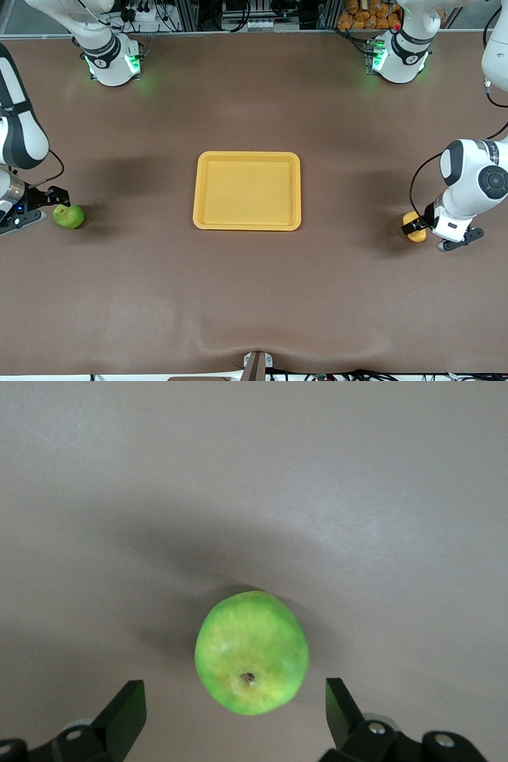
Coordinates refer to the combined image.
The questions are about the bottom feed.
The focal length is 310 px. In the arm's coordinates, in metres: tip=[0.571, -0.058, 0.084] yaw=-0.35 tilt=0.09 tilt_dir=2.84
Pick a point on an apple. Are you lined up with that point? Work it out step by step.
Apple: pixel (251, 652)
Going straight down, the gripper lands at: (240, 669)
Error right in the picture ≈ 0.007 m
Error up in the picture ≈ 0.010 m
Picture right, in the arm's axes = (cos(yaw), sin(yaw)) = (cos(-0.35), sin(-0.35)) = (0.939, -0.343)
Picture up, in the arm's axes = (-sin(yaw), cos(yaw)) = (0.343, 0.939)
Move = error right × picture right + error up × picture up = 0.007 × (0.939, -0.343) + 0.010 × (0.343, 0.939) = (0.010, 0.007) m
New position = tip + move = (0.571, -0.058) + (0.010, 0.007) = (0.581, -0.051) m
Length of the move = √(0.010² + 0.007²) = 0.012 m
Lined up (within 0.02 m)? 0.012 < 0.02, so yes
